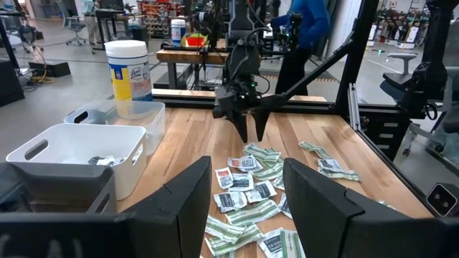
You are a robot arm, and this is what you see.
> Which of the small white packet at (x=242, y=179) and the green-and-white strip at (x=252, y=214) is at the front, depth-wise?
I'd say the green-and-white strip.
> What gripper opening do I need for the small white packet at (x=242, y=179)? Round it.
0.04 metres or so.
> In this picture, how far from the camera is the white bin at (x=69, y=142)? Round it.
Close to 0.49 metres.
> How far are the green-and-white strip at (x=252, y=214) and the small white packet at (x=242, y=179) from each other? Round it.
Looks like 0.09 metres.
